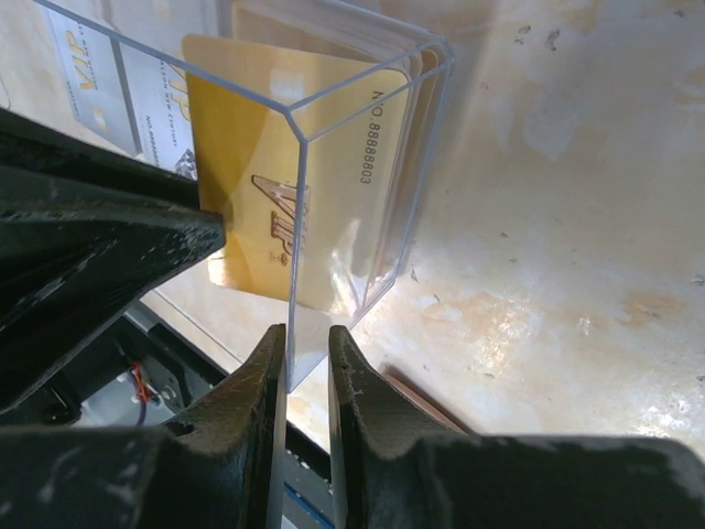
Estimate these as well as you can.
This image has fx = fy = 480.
> how far do the fingers have to go forward to get to the yellow credit card
Use a full sentence.
Ignoring sideways offset, the yellow credit card is ahead of the fingertips along the tool axis by 0.029 m.
> how far left-right is the yellow credit card relative to the hand
Use a full sentence.
The side offset from the fingertips to the yellow credit card works out to 0.017 m to the left.
